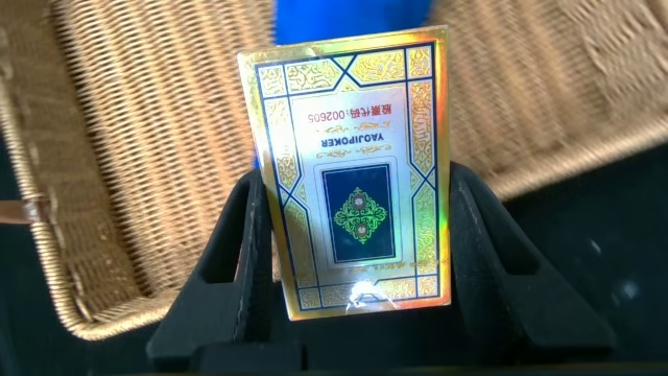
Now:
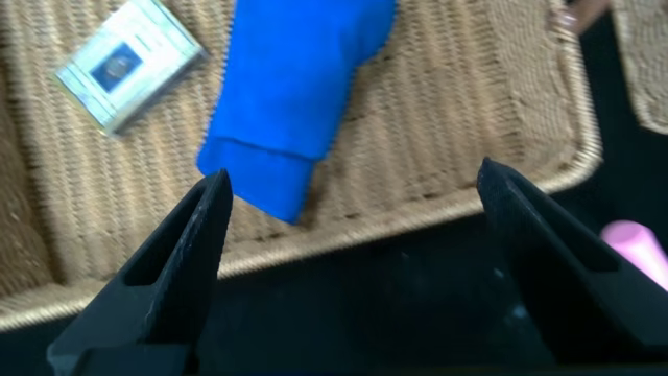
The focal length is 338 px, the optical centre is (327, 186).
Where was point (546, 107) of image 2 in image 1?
[631, 46]
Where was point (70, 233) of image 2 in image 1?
[150, 248]
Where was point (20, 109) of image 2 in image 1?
[97, 140]
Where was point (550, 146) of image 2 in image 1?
[643, 90]
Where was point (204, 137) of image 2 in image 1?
hidden
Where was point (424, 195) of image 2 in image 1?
[495, 170]
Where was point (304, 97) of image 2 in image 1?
hidden
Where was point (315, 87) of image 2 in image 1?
hidden
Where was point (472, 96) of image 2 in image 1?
[534, 54]
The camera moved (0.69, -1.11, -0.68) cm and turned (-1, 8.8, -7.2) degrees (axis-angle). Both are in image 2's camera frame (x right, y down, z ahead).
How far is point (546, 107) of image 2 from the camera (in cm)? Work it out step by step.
Match in image 1: (631, 46)
Lens distortion: small
Corrected for the turn = (631, 46) rotated by (1, -8.8, 7.2) degrees = (563, 88)
Parallax in y = 88 − 107 = -19 px
Pixels from centre = 88 − 186 = -98 px
Depth = (focal length × move down − pixels from centre × move ahead) ÷ parallax = (338 × (-1.11) − (-98) × (-0.68)) ÷ (-19) = (-375.18 − 66.64) ÷ (-19) = -441.82 ÷ (-19) = 23.3 cm
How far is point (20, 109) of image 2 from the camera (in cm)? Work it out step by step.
Match in image 1: (97, 140)
Lens distortion: small
Corrected for the turn = (97, 140) rotated by (1, -8.8, 7.2) degrees = (20, 92)
Parallax in y = 92 − 109 = -17 px
Pixels from centre = 92 − 186 = -94 px
Depth = (focal length × move down − pixels from centre × move ahead) ÷ parallax = (338 × (-1.11) − (-94) × (-0.68)) ÷ (-17) = (-375.18 − 63.92) ÷ (-17) = -439.1 ÷ (-17) = 25.8 cm
